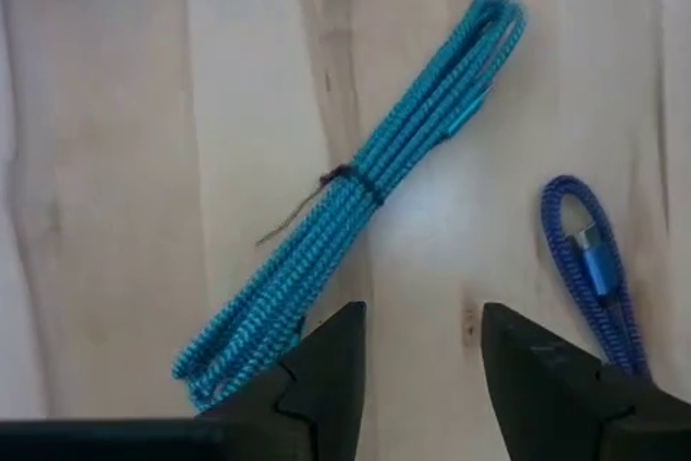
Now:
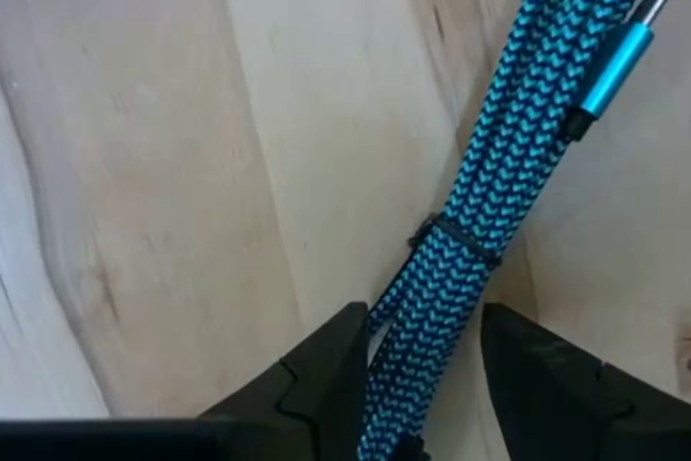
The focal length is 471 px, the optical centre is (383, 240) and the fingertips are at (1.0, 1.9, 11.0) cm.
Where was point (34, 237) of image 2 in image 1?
[6, 170]
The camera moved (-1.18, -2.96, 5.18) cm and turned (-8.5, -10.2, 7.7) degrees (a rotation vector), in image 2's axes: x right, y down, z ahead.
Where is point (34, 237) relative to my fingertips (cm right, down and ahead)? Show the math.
Match in image 1: (6, 170)
Lens distortion: small
Without the rotation = (6, 170) rotated by (8.5, 10.2, -7.7) degrees = (111, 151)
Parallax in y = 151 - 237 = -86 px
Pixels from centre = 151 - 240 = -89 px
Depth = (focal length × move down - pixels from centre × move ahead) / parallax = (471 × (-2.96) - (-89) × 5.18) / (-86) = (-1394.16 - (-461.02)) / (-86) = -933.14 / (-86) = 10.9 cm
Right of the camera = (x - centre x) × depth / focal length = (34 - 383) × 10.9 / 471 = -8.1 cm
Down from the camera = (y - centre y) × depth / focal length = (237 - 240) × 10.9 / 471 = -0.1 cm
Offset = (right, down, depth) - fingertips = (-8.1, -0.1, 10.9) - (1.0, 1.9, 11.0) = (-9.1, -2.0, -0.1) cm
Would the fingertips close on that exact spot? no
